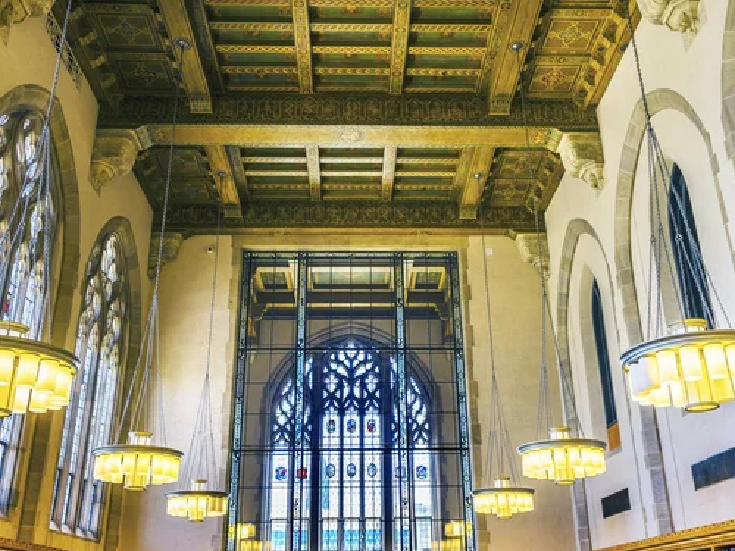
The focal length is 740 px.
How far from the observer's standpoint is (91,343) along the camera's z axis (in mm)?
12327

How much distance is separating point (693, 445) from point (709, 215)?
2800mm

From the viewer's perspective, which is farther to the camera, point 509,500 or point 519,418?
point 519,418

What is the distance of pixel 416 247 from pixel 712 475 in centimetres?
825

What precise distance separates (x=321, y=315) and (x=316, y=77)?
279 inches

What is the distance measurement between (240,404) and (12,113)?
7.26 metres

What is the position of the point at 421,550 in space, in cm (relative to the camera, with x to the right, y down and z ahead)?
(103, 527, 1417)

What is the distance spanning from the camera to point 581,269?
13.5m

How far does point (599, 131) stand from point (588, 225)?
61.8 inches

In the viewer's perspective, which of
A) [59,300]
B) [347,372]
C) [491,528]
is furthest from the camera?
[347,372]

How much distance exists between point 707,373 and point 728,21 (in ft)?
14.2

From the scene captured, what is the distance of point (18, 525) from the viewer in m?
9.61

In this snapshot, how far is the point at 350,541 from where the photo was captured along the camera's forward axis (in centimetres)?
1431

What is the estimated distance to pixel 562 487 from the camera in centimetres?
1378

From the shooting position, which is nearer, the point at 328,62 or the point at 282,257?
the point at 328,62

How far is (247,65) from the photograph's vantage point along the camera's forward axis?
11.7 m

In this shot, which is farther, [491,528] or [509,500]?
[491,528]

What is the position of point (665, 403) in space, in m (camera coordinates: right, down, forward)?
(2.18, 0.94, 5.47)

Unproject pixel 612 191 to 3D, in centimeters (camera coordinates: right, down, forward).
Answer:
(373, -128, 1140)

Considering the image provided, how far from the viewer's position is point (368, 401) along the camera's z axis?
1636 centimetres

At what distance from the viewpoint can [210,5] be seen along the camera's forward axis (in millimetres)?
10438

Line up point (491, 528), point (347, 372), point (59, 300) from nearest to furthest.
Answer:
1. point (59, 300)
2. point (491, 528)
3. point (347, 372)

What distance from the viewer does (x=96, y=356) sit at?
1239cm
